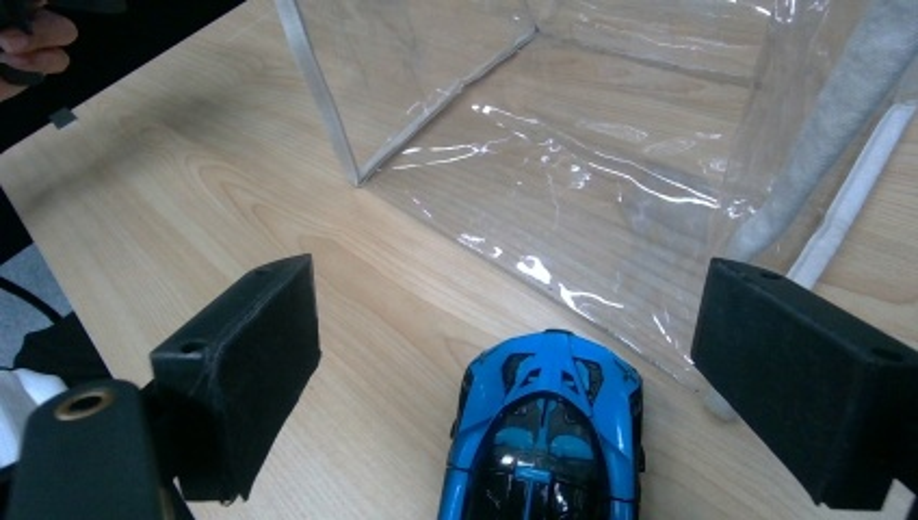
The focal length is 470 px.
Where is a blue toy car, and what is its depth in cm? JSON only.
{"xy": [546, 453], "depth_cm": 15.9}
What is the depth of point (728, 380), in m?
0.088
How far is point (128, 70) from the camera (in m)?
0.611
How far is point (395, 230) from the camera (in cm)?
27.9
